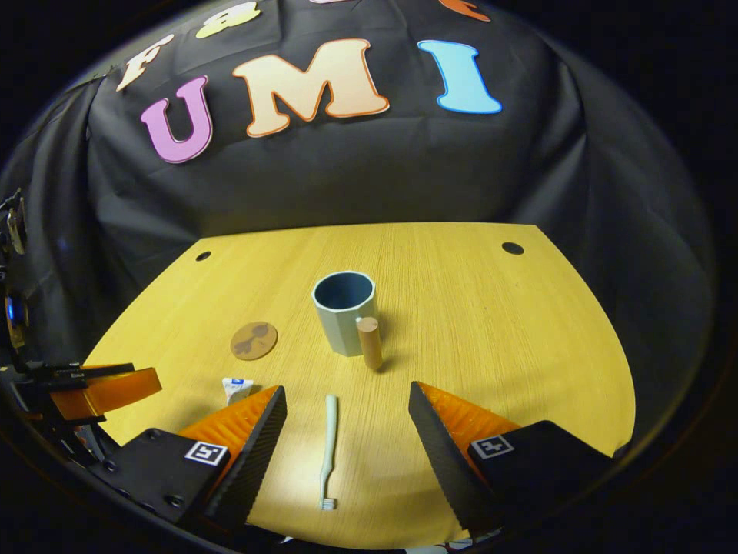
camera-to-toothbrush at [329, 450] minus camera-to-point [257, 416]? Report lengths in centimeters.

11.1 centimeters

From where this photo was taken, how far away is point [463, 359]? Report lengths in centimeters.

30.0 centimeters

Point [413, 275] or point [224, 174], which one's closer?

Point [413, 275]

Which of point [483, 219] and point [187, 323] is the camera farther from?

Point [483, 219]

